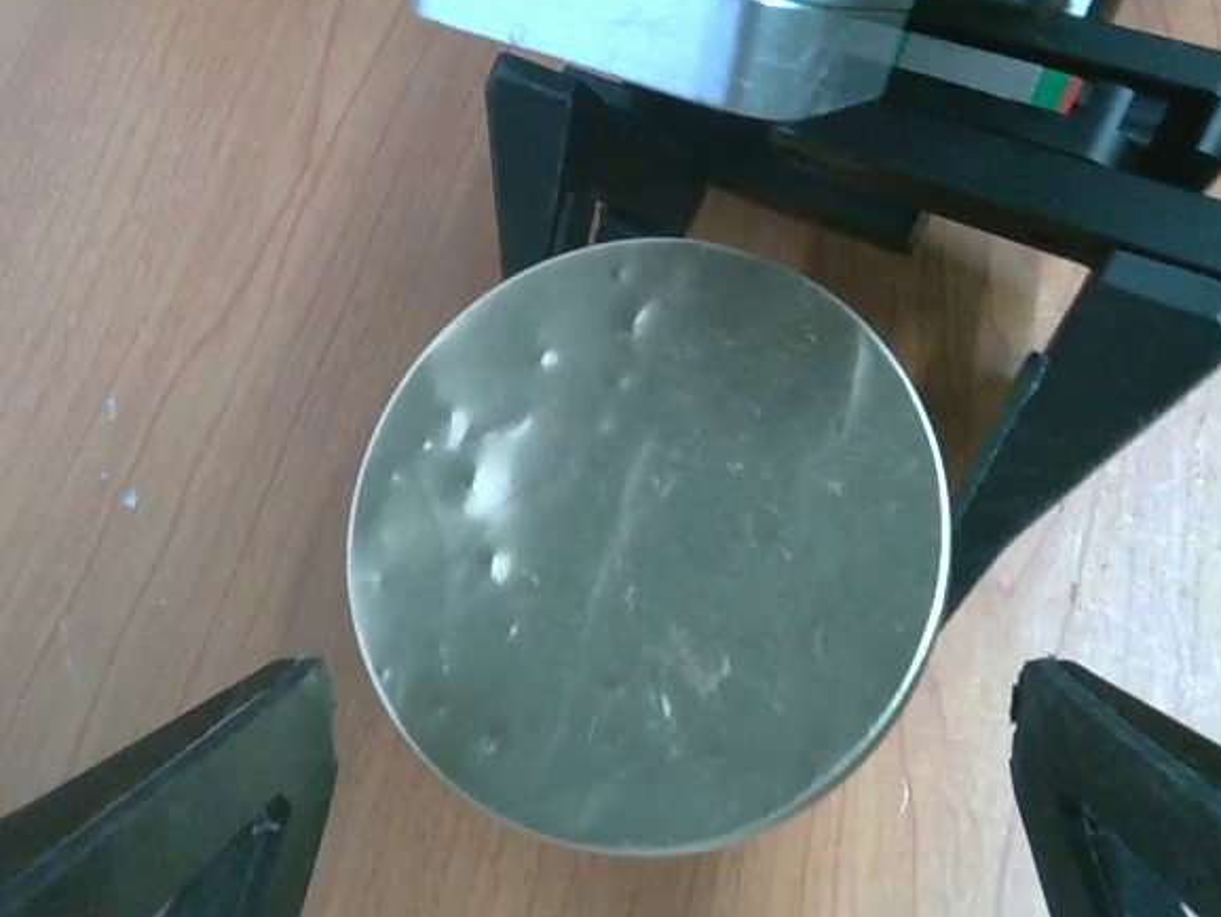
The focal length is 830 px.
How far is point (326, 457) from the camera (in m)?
0.19
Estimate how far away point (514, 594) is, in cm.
11.0
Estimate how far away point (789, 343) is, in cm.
11.7
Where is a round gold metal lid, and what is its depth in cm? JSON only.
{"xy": [649, 533], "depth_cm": 11.1}
